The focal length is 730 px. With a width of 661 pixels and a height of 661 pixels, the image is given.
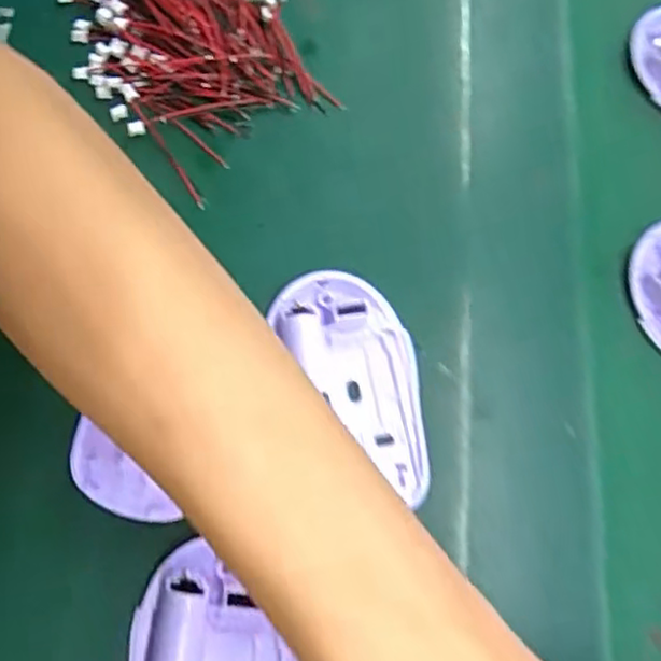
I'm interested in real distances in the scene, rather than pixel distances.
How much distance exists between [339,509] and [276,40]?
247mm

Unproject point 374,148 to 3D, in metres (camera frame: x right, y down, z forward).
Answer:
(0.020, -0.090, 0.349)

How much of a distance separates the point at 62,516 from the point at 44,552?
0.014 metres

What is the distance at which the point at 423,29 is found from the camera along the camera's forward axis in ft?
1.184

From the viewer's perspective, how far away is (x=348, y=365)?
1.039 ft

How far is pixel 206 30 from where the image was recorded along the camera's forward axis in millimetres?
337

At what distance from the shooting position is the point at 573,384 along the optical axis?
1.104 feet

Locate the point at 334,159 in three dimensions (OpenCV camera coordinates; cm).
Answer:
(0.1, -8.3, 34.3)

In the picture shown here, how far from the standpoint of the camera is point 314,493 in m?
0.187

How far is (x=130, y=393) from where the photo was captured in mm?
182

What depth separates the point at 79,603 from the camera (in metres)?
0.284

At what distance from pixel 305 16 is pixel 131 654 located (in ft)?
0.954

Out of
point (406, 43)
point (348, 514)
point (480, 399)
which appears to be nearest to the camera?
point (348, 514)

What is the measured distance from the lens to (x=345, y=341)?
319 mm

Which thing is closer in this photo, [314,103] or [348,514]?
[348,514]

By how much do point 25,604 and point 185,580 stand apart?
0.207 ft

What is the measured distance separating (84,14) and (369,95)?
15.3 cm

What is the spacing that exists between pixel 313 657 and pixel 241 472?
43 millimetres

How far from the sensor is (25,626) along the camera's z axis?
279 mm

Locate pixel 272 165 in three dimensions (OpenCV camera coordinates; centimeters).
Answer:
(-2.8, -7.9, 33.4)

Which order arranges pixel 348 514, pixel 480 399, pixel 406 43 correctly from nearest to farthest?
pixel 348 514, pixel 480 399, pixel 406 43
